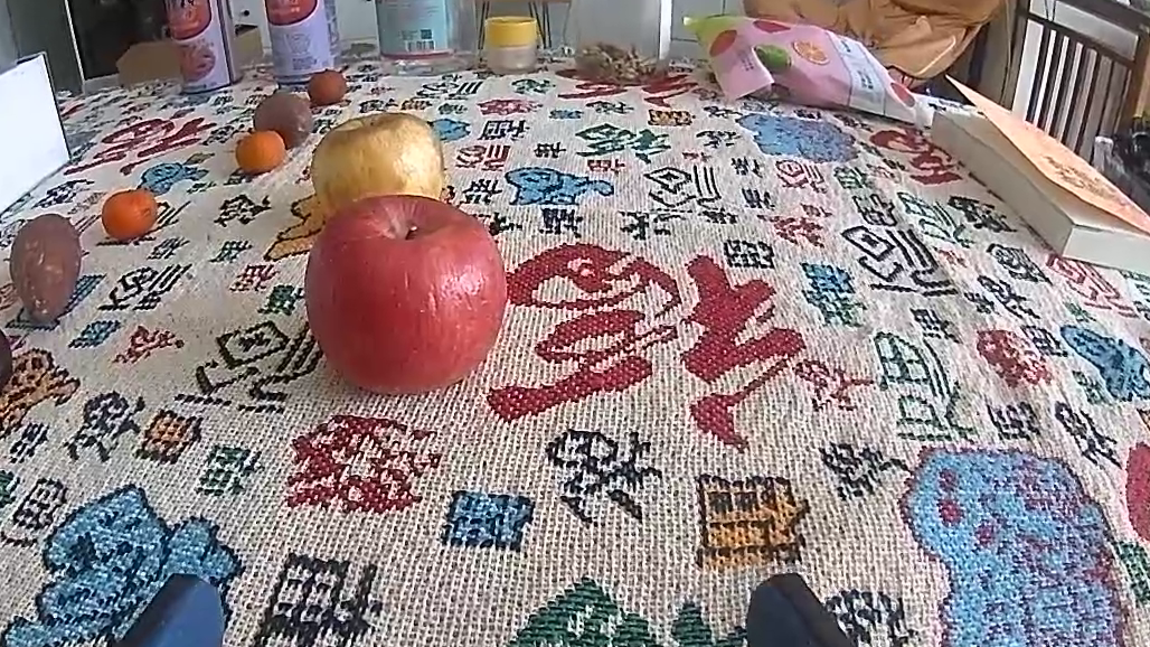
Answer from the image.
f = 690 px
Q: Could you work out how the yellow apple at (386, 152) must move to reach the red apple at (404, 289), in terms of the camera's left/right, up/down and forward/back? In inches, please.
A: right by 0.8, down by 2.9, back by 3.6
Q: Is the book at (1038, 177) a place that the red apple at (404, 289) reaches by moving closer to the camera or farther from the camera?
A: farther
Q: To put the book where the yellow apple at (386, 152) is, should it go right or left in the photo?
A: left
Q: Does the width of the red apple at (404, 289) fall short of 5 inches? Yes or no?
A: yes
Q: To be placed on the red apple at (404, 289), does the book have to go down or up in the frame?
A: down
